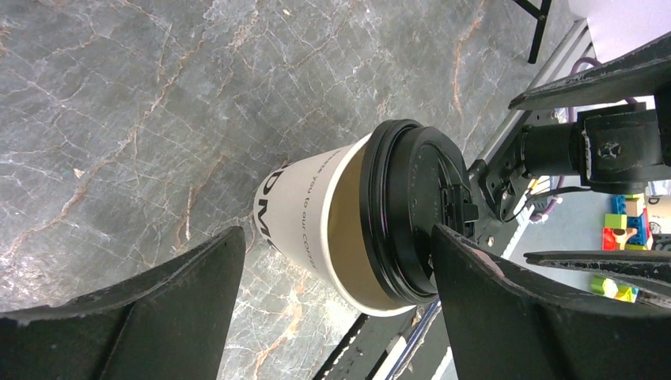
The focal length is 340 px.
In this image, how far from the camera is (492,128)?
40.6 centimetres

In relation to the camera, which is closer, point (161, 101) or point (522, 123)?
point (161, 101)

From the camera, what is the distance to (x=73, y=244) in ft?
0.583

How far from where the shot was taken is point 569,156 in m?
0.375

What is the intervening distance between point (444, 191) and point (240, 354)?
17.5 centimetres

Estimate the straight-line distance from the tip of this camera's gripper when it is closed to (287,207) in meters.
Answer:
0.037

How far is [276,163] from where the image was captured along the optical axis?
9.61 inches

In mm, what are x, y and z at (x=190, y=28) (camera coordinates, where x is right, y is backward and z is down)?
(-93, -209, -100)

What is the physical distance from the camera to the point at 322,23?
0.866 ft

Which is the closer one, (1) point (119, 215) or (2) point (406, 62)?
(1) point (119, 215)

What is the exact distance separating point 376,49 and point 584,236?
507mm

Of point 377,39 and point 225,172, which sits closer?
point 225,172

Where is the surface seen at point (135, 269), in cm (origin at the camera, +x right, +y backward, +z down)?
(-11.8, -19.4, 4.5)

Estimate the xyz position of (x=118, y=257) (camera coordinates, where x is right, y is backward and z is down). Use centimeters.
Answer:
(-12.4, -18.9, 3.7)

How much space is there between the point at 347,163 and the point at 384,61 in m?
0.193

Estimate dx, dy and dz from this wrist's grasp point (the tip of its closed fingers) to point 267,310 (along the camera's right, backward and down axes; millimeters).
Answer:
(-50, -93, 66)

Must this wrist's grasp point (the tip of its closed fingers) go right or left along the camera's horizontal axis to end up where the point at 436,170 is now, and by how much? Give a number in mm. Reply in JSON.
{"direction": "right", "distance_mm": 47}

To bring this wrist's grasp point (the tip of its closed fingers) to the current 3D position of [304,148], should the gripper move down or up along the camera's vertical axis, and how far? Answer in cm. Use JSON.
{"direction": "up", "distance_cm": 5.1}

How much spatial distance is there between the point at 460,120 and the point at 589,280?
41.8 centimetres

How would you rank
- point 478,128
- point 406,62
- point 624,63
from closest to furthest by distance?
1. point 624,63
2. point 406,62
3. point 478,128

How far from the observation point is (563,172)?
394mm

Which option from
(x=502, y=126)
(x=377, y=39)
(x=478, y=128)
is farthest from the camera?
(x=502, y=126)

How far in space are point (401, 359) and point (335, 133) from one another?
0.713 ft

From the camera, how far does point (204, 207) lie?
0.216 meters

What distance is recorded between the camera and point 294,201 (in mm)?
167

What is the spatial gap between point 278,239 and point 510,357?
0.135 m

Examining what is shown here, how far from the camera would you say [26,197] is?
16.7cm
